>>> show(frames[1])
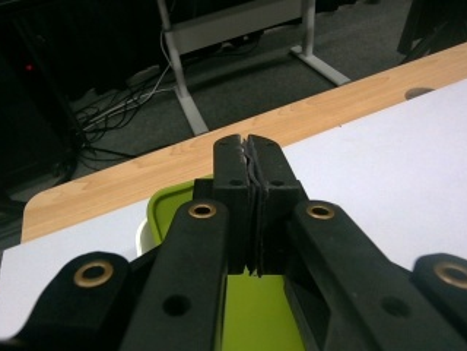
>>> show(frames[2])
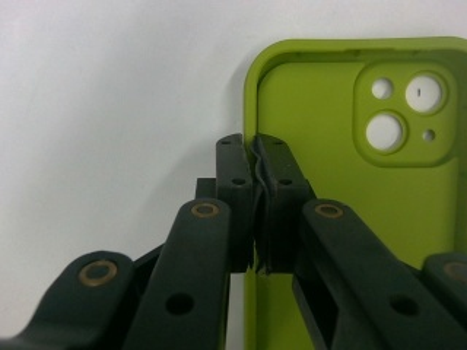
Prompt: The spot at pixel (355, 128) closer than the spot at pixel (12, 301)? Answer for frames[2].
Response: Yes

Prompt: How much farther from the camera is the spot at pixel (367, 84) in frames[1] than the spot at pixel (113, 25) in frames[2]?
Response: 37.3cm

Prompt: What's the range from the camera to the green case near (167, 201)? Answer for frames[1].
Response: 21.2cm

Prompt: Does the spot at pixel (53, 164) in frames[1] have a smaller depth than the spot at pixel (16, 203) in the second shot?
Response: No

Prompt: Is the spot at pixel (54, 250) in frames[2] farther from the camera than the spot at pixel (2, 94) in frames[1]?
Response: No

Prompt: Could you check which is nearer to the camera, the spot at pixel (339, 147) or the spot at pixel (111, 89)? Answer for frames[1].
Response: The spot at pixel (339, 147)

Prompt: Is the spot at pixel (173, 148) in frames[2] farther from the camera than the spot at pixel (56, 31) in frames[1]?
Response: No

